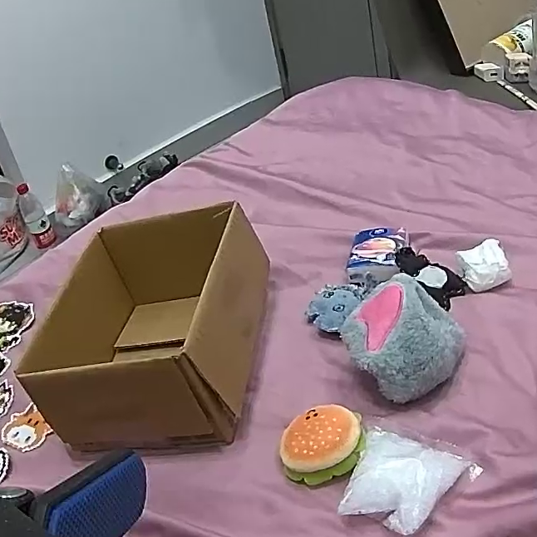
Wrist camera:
To grasp the burger plush, the gripper must open about 5.6cm.
A straight line from the cardboard box at column 169, row 378 to the burger plush at column 322, row 445 would be 10.9cm long.
